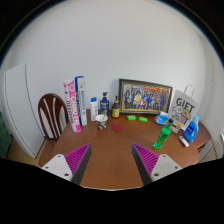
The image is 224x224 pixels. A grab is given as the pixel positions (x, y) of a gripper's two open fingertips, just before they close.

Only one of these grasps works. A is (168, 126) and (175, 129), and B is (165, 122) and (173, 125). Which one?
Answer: B

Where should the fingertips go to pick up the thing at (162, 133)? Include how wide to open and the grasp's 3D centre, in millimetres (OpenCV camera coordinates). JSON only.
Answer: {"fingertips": [[165, 122], [173, 126]], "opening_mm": 62, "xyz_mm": [333, 73, 424]}

